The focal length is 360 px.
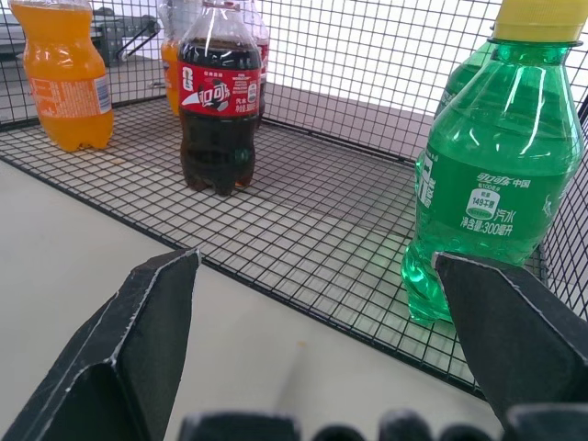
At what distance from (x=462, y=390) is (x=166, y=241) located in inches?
7.38

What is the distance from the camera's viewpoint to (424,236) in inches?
7.38

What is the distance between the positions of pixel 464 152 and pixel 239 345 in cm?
13.5

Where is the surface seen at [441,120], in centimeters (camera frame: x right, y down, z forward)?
(7.0, -4.6, 16.6)

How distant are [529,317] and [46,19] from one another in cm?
36.6

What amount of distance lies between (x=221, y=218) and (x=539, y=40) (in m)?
0.209

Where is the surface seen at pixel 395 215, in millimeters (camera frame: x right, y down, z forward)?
(89, -4, 303)

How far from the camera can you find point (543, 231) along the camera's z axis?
156 millimetres

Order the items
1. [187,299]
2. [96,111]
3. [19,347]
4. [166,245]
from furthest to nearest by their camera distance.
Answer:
[96,111], [166,245], [19,347], [187,299]

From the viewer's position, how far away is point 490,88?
0.147 meters

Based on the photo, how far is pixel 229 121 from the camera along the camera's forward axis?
0.269m

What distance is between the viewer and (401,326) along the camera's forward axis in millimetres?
197

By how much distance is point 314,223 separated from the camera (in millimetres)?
278

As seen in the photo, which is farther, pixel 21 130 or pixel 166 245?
pixel 21 130

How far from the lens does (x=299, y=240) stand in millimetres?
258

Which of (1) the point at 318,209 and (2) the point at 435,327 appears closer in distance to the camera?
(2) the point at 435,327

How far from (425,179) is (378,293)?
0.079 m

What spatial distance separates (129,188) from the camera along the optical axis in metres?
0.291

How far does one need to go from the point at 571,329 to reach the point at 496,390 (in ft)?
0.075

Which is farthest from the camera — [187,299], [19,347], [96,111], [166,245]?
[96,111]

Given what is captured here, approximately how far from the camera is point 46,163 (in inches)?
12.42

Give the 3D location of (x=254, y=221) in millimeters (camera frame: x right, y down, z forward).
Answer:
(-25, 1, 272)

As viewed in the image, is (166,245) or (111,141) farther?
(111,141)
